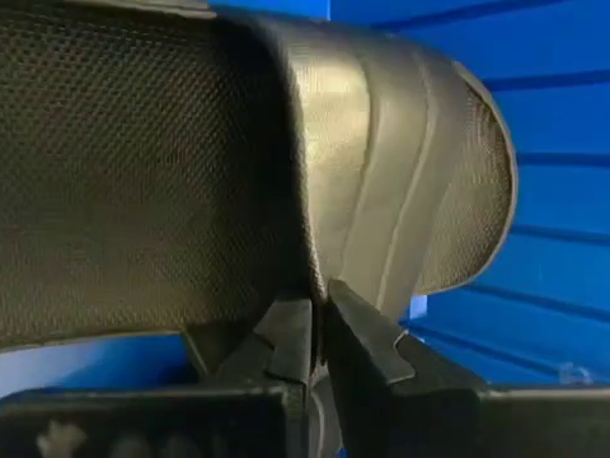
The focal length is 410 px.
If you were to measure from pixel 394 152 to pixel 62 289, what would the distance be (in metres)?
0.10

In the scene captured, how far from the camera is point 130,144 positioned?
4.34 inches

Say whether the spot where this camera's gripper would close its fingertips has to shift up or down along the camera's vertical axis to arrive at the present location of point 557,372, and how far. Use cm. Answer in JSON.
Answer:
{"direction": "down", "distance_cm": 4.2}

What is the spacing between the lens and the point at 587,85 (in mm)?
144

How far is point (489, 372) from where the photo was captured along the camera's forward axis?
19.7 cm

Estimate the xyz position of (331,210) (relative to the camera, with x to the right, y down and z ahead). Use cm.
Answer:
(0.7, -0.5, 10.7)

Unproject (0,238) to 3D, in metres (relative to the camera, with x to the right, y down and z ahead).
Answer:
(-0.077, 0.002, 0.101)

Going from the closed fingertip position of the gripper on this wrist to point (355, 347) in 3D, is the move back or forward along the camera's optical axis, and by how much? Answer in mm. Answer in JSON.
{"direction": "back", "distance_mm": 35}

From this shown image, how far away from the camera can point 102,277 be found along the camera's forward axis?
4.59 inches

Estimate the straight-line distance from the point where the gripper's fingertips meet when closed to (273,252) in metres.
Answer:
0.03

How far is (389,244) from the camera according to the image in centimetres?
13.2

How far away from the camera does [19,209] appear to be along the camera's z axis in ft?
0.33

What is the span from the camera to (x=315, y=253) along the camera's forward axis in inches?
4.20

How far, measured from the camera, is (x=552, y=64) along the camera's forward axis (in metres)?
0.15

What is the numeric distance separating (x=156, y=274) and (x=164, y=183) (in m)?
0.03

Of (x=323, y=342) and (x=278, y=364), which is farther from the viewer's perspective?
(x=323, y=342)

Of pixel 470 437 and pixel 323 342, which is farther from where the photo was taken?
pixel 323 342

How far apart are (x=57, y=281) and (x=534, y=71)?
6.77 inches

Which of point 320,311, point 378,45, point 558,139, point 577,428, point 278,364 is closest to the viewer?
point 577,428

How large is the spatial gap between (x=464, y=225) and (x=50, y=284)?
0.462 feet

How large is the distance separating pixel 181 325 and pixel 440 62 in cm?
11.5

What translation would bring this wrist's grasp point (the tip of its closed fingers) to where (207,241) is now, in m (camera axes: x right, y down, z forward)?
(-0.035, -0.014, 0.017)

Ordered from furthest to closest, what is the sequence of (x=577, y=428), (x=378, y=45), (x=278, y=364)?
1. (x=378, y=45)
2. (x=278, y=364)
3. (x=577, y=428)

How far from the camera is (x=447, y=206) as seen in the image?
15.6 centimetres

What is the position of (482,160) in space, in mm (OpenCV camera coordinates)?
(65, -25, 155)

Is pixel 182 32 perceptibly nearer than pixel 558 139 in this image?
Yes

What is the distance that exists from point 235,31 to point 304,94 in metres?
0.03
